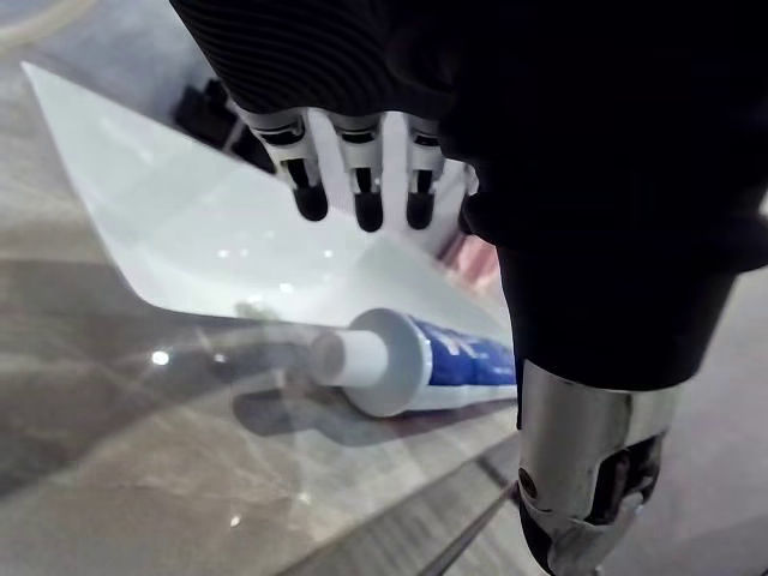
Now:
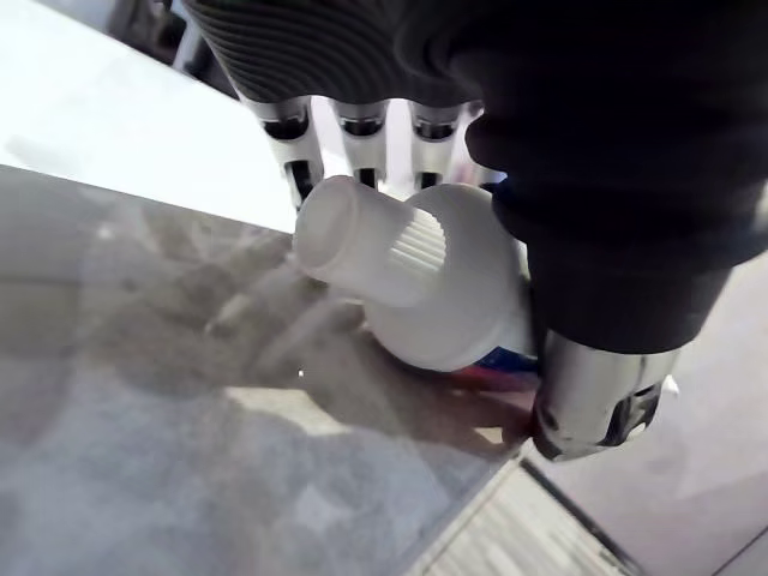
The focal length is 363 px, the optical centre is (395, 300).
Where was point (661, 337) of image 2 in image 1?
on the gripper
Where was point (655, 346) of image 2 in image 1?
on the gripper
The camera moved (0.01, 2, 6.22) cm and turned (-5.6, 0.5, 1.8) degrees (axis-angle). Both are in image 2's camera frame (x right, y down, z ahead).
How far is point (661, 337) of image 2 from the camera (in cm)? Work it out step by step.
Match in image 1: it moves with the camera, so can't triangulate
Depth by eye ~ 6.1 cm
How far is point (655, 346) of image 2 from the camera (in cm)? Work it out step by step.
Match in image 1: it moves with the camera, so can't triangulate
Depth by eye ~ 6.2 cm
